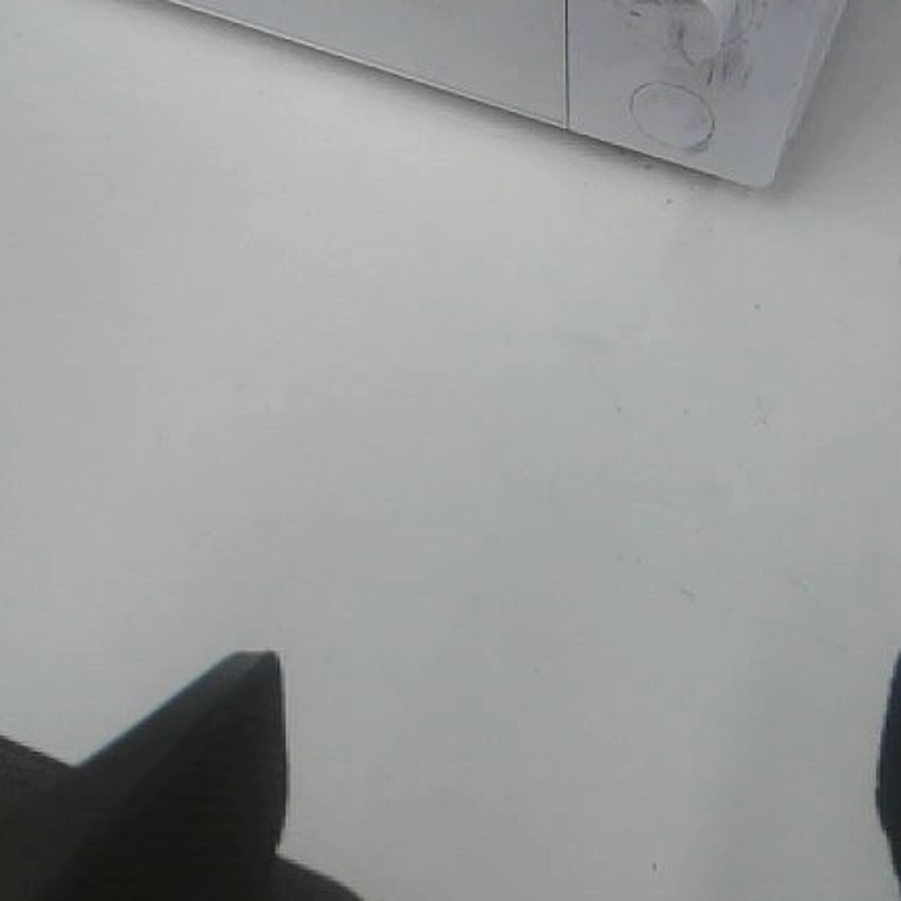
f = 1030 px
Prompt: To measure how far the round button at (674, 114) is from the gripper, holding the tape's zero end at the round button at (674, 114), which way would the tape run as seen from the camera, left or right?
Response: Left.

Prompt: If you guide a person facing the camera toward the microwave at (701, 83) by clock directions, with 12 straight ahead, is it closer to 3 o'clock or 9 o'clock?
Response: 9 o'clock.

